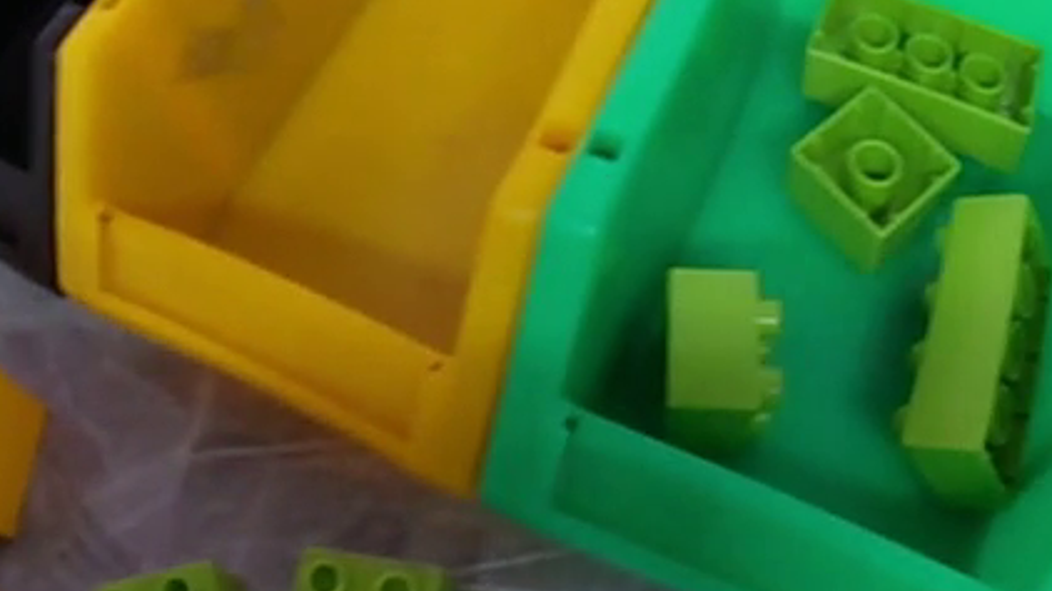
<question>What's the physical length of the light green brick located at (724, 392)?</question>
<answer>Judging from the image, the light green brick located at (724, 392) is about 3.8 cm long.</answer>
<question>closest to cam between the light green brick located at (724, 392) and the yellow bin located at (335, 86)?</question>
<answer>Depth-wise, of the light green brick located at (724, 392) and the yellow bin located at (335, 86), the nearer is the light green brick.</answer>
